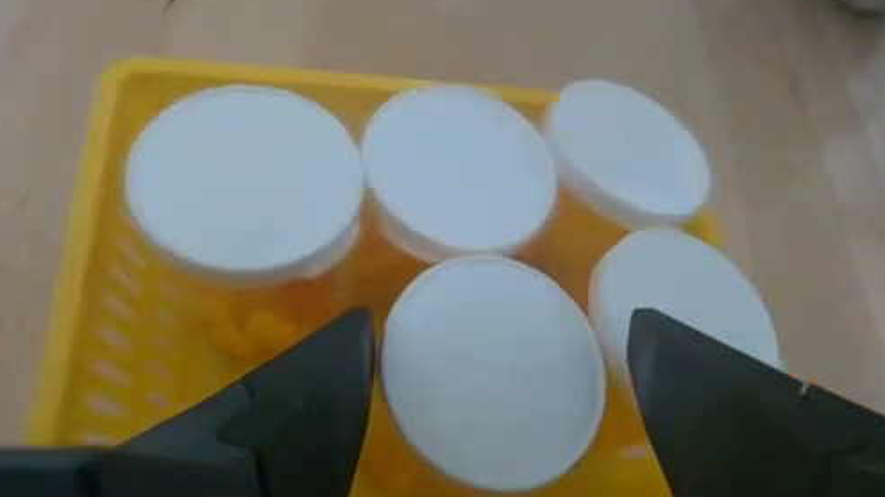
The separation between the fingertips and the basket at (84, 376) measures 79 mm.
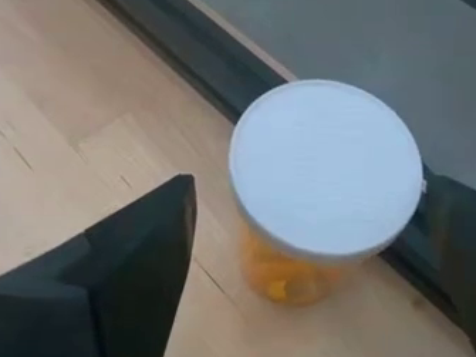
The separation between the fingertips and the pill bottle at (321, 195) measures 13 mm.
